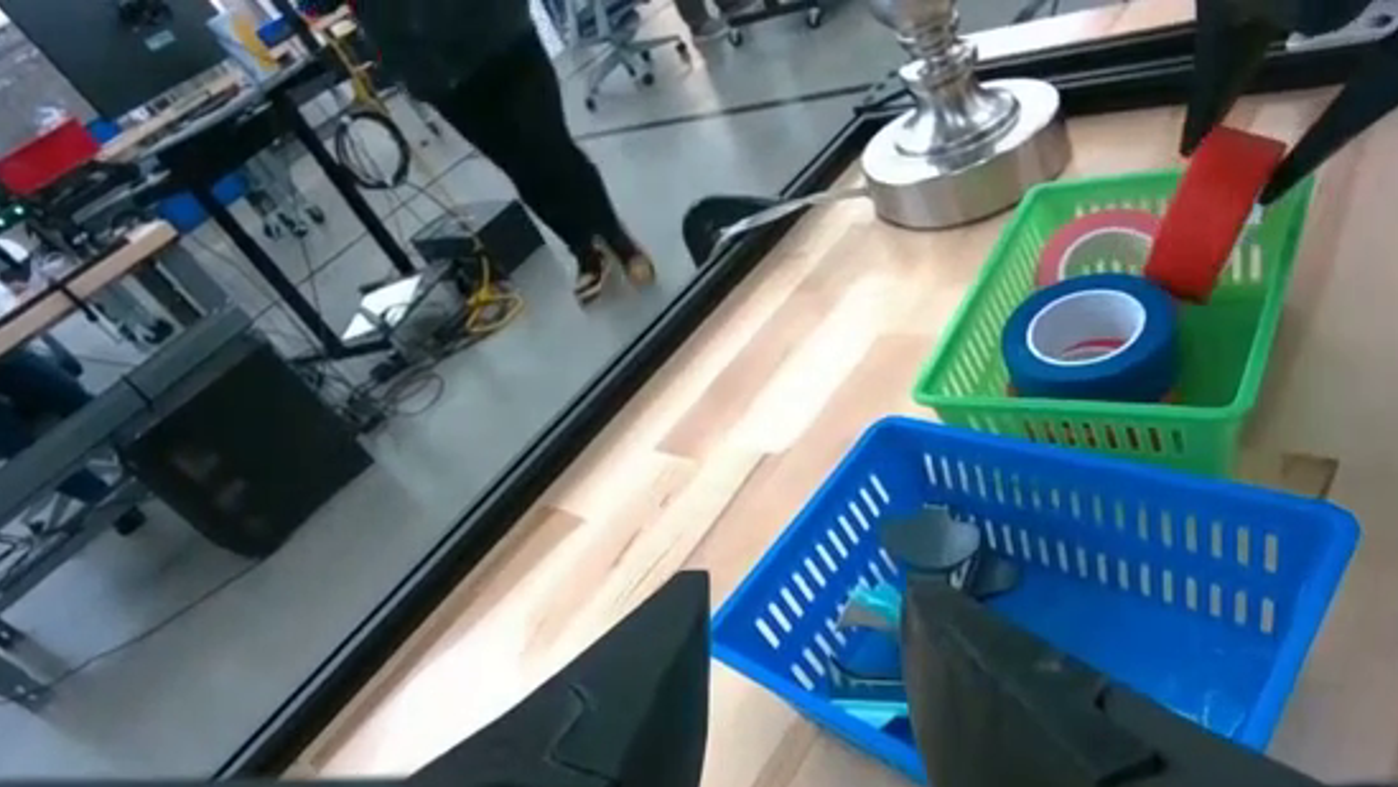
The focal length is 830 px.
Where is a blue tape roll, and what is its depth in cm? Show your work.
Pixel: (1088, 334)
Opposite edges: (1002, 337), (1175, 337)
Span in the image = 1175 - 1002 = 173 px
Physical span ≈ 6.3 cm
Distance from the camera = focal length · physical span / span in the image = 830 · 6.3 / 173 = 30.2 cm
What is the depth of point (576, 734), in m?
0.07
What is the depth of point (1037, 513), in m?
0.29
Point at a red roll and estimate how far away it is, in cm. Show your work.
Pixel: (1236, 161)
Opposite edges: (1177, 192), (1245, 227)
Span in the image = √((1245 - 1177)² + (227 - 192)²) = 76 px
Physical span ≈ 2.6 cm
Distance from the camera = focal length · physical span / span in the image = 830 · 2.6 / 76 = 28.4 cm
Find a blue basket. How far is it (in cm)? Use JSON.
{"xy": [1185, 564], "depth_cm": 25.9}
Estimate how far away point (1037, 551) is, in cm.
29.7
